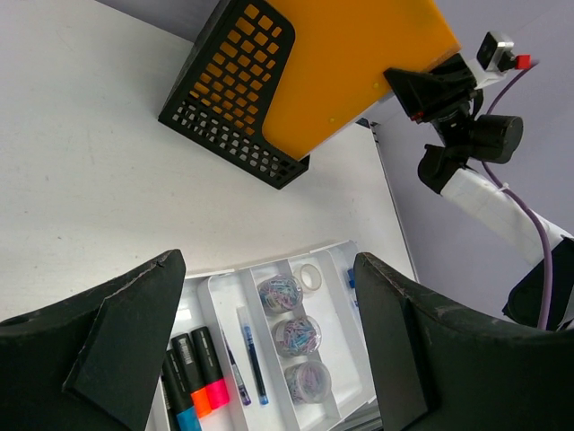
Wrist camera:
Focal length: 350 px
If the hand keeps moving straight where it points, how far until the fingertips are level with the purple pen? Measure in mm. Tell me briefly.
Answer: Close to 32 millimetres.
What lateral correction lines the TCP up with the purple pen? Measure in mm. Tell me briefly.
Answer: 42 millimetres left or so.
